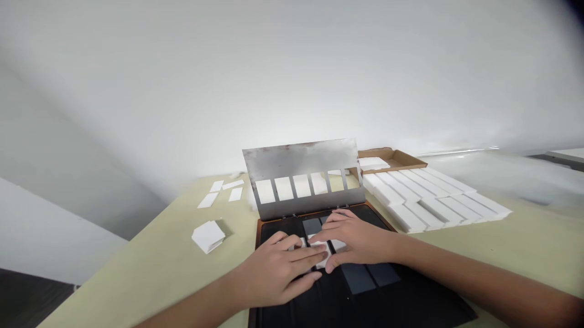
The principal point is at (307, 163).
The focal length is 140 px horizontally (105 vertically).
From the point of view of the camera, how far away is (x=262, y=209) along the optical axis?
35.8cm

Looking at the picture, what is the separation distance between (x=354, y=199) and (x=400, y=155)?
0.398 m

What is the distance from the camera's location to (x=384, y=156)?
649 mm

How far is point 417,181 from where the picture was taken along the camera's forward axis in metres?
0.442

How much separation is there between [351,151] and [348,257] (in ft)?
0.967

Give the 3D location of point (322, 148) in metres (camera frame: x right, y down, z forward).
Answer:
(0.038, -0.052, 0.368)

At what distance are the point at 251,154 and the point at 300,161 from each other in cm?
11.9

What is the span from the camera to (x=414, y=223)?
0.330 m

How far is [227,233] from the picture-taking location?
351 millimetres

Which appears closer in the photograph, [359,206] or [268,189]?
[268,189]

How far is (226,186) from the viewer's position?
55.0 cm

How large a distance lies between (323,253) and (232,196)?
36.7cm

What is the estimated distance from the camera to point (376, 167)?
1.952ft

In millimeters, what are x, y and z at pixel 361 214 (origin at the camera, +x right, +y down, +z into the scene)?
(142, 182, 382)

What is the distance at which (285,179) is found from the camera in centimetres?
36.2

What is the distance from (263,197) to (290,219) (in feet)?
0.345

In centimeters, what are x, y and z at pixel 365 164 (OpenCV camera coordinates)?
(24.3, 0.8, 60.7)

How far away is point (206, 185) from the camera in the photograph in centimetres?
56.4

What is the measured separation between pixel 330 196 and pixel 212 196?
1.319ft
